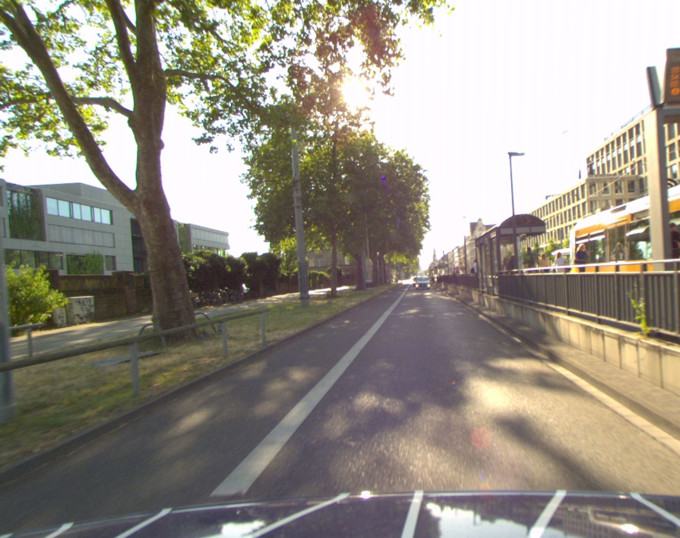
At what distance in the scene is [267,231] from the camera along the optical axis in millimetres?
28425

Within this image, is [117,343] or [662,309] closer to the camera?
[662,309]

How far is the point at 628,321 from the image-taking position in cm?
504

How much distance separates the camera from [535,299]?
9516mm

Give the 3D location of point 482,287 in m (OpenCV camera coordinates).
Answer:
(7.32, 0.95, 20.31)

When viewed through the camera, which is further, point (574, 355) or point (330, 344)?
point (330, 344)

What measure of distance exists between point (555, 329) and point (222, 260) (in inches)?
1140

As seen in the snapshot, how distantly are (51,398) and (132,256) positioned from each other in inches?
3181

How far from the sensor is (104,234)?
248 feet

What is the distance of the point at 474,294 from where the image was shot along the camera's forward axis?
2025 centimetres

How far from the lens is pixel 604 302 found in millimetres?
5753

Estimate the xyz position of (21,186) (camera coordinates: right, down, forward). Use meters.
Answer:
(-39.64, -10.43, 63.53)

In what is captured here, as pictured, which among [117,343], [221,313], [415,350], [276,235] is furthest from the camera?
[276,235]

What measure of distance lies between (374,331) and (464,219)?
52.8 feet

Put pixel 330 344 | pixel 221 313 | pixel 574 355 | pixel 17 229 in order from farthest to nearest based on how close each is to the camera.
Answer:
pixel 17 229 > pixel 221 313 > pixel 330 344 > pixel 574 355

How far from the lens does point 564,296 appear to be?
7.49 meters

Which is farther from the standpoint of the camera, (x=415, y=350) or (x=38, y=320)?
(x=38, y=320)

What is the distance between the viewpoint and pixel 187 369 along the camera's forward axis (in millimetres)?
8210

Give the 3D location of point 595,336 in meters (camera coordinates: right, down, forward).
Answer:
(4.10, 1.07, 6.04)

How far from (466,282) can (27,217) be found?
6055 cm

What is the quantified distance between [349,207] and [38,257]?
2107 inches

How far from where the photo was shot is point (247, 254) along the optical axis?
140ft

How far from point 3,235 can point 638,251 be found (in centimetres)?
6814
